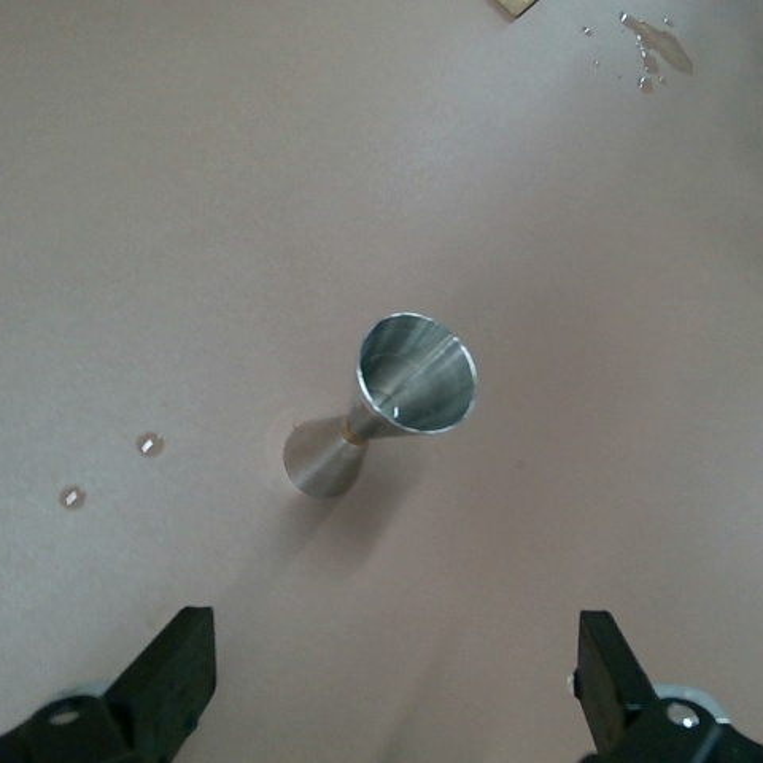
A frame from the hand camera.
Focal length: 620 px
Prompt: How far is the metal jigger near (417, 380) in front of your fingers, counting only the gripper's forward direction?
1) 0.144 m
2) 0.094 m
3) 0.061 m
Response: 2

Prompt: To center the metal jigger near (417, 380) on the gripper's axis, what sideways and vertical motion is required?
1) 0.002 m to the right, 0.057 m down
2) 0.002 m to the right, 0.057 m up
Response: 2

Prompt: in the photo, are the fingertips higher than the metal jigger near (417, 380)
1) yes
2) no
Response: 2

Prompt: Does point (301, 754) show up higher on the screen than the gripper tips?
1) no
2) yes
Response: 1

